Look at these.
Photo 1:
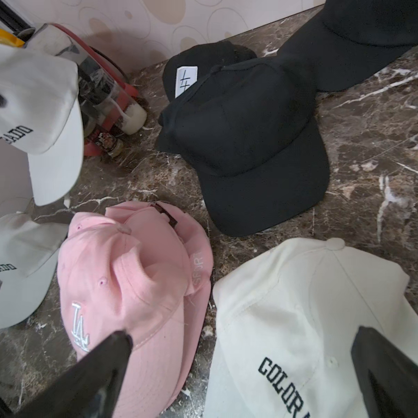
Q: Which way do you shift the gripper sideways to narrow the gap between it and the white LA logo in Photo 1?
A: Left.
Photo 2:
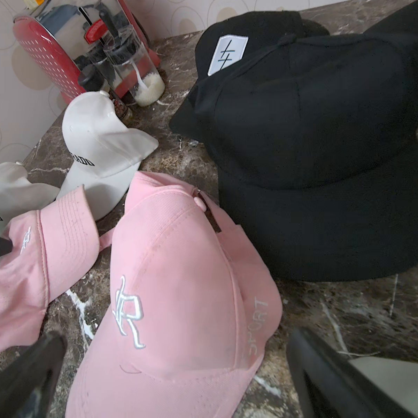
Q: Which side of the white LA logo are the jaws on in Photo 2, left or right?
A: Right.
